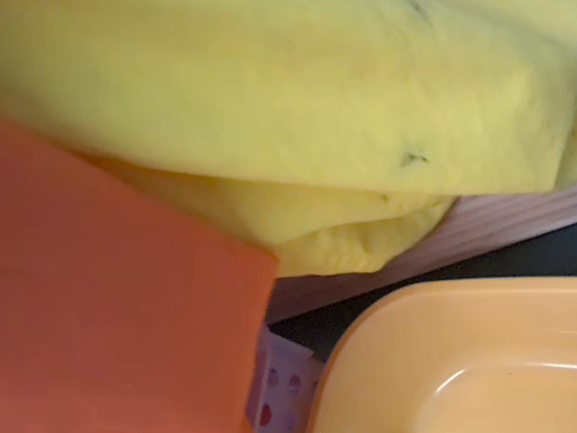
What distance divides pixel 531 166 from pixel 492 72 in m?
0.04

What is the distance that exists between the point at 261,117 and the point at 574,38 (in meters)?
0.11

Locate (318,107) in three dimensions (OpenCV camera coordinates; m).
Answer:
(0.009, -0.026, 0.138)

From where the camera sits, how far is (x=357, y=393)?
22.6 cm

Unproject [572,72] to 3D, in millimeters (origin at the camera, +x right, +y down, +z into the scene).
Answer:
(89, -44, 150)

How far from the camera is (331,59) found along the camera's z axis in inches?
5.19

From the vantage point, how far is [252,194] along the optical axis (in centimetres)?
16.4

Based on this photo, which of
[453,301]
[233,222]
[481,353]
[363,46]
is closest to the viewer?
[363,46]

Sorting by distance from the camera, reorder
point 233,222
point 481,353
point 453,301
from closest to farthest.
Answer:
point 233,222 → point 453,301 → point 481,353

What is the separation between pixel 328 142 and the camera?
0.464ft

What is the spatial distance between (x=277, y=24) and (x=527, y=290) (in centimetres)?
11.4

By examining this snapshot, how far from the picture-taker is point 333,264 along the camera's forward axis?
191 millimetres

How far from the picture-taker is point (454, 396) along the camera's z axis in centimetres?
23.5

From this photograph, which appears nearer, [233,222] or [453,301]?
[233,222]

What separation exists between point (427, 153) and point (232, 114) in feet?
0.17

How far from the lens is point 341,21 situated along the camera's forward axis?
5.06 inches

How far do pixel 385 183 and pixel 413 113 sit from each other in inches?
0.78

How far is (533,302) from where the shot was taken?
0.566ft

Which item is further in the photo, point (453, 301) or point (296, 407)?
point (296, 407)

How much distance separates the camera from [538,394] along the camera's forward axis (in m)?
0.20

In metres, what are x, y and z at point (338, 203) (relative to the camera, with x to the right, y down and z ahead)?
(0.016, -0.004, 0.163)

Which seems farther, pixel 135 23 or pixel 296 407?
pixel 296 407

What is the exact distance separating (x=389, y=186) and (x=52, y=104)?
0.08m
